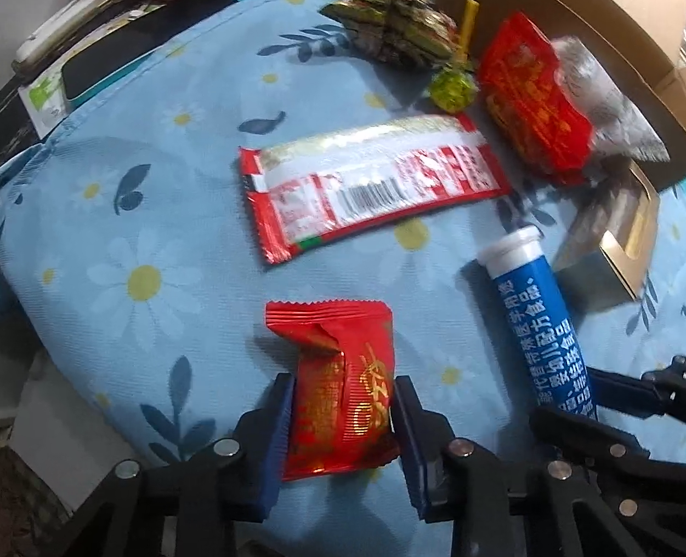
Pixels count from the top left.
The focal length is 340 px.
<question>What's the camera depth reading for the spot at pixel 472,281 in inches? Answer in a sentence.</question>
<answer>Seen from the camera, the spot at pixel 472,281 lies at a depth of 6.0 inches.</answer>
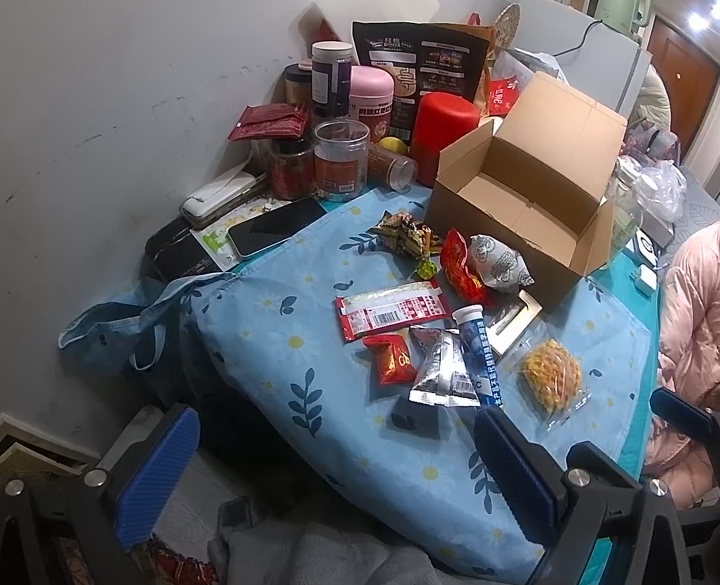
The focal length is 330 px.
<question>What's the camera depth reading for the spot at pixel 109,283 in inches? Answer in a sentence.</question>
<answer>Seen from the camera, the spot at pixel 109,283 lies at a depth of 17.4 inches.</answer>
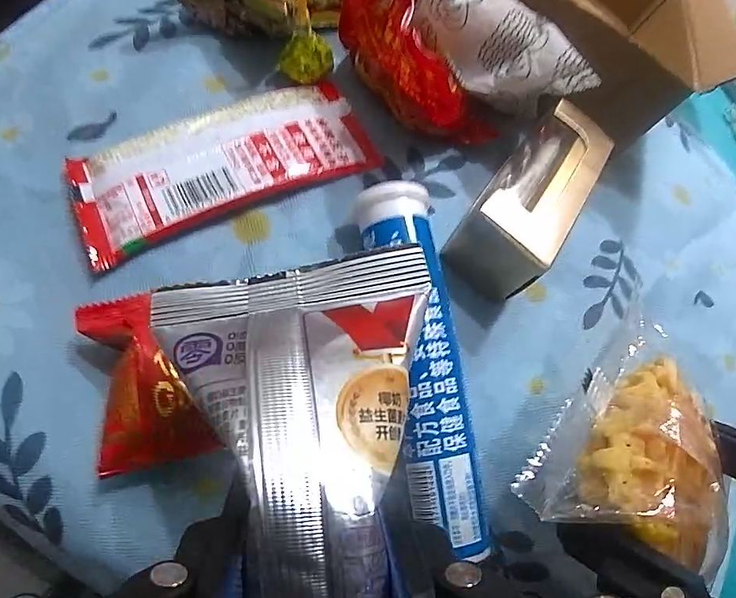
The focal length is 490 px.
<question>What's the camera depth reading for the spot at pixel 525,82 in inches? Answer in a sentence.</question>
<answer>Seen from the camera, the spot at pixel 525,82 lies at a depth of 8.0 inches.</answer>
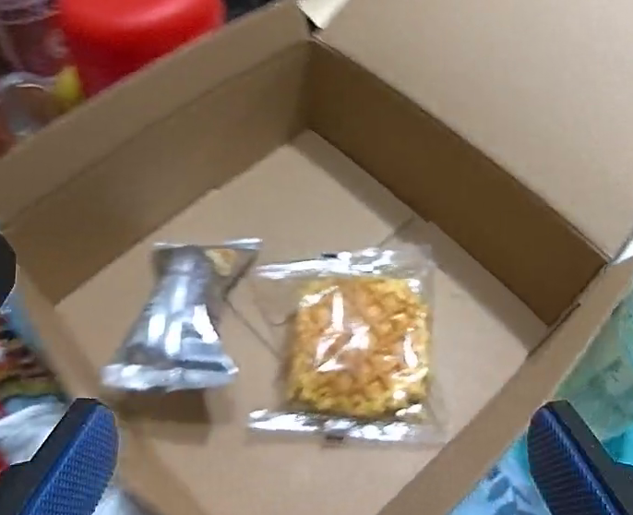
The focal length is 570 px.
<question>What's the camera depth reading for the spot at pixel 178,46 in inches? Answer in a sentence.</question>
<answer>Seen from the camera, the spot at pixel 178,46 lies at a depth of 11.7 inches.</answer>
